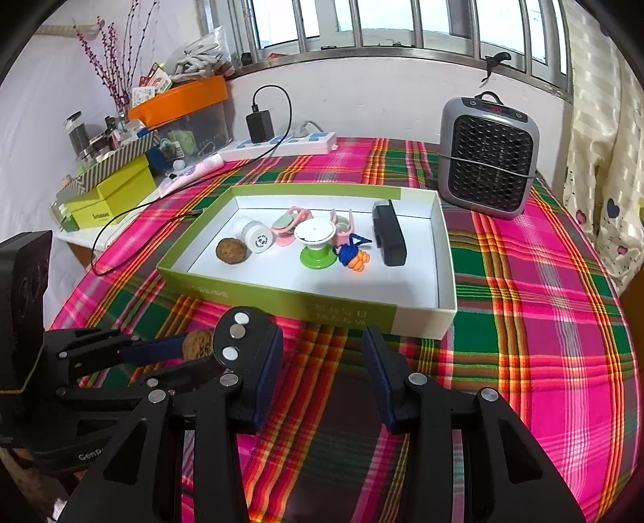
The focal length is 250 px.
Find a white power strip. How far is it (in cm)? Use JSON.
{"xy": [318, 142], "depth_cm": 40.2}
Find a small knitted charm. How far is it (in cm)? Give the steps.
Pixel: (354, 258)
Edges: (339, 245), (369, 258)
Size in pixels = sqrt((369 - 339)**2 + (258 - 245)**2) = 33 px
Real size ~ 2.8 cm
Depth = focal length * real size / size in pixels = 250 * 2.8 / 33 = 21.2 cm
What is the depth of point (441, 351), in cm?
14.5
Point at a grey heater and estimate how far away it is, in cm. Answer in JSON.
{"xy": [488, 140], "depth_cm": 18.3}
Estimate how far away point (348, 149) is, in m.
0.427
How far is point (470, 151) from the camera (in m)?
0.201
